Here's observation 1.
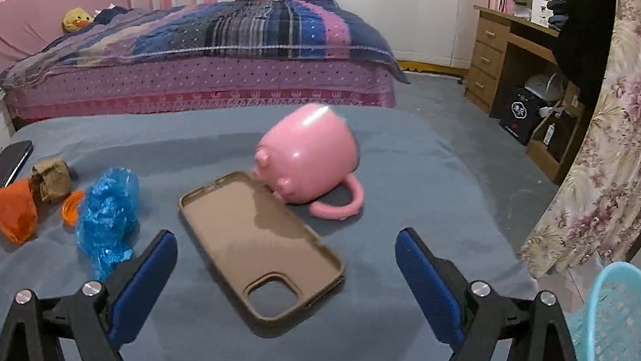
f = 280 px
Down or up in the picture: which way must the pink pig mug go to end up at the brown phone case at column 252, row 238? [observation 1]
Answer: Down.
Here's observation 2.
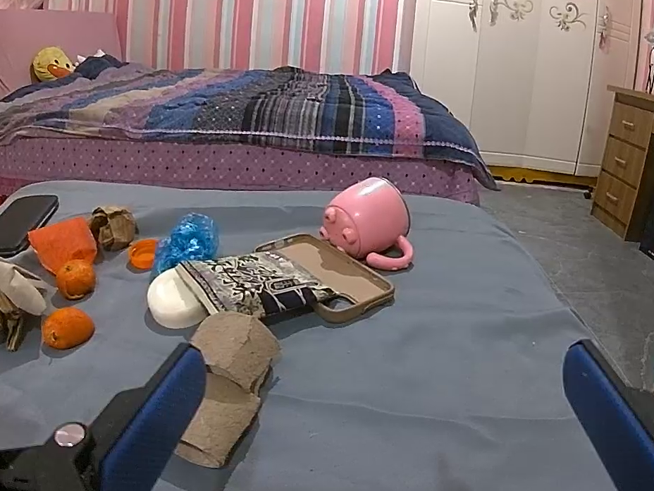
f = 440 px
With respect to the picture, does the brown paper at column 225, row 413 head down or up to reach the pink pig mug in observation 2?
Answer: Up.
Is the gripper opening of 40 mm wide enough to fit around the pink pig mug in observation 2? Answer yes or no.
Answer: No.
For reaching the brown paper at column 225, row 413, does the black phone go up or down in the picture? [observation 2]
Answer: Down.
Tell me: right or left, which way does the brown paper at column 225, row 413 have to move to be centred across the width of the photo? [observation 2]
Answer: Right.
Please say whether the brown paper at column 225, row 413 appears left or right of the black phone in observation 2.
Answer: Right.
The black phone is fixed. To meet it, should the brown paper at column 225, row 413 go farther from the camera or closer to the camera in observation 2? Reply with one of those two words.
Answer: Farther.
